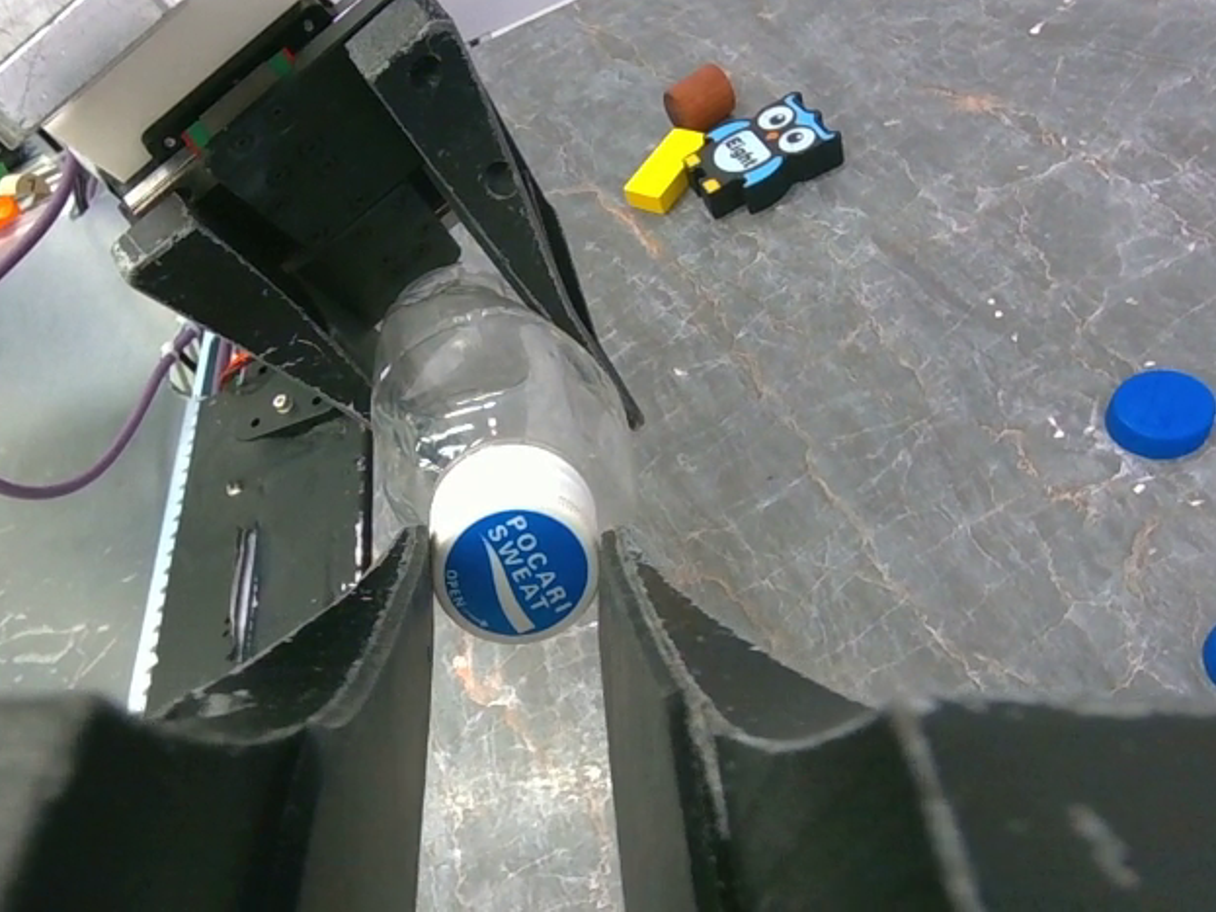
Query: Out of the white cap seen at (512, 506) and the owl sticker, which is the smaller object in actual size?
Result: The white cap
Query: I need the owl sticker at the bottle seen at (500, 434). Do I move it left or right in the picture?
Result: Left
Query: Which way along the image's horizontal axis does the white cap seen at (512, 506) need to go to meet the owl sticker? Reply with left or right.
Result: Right
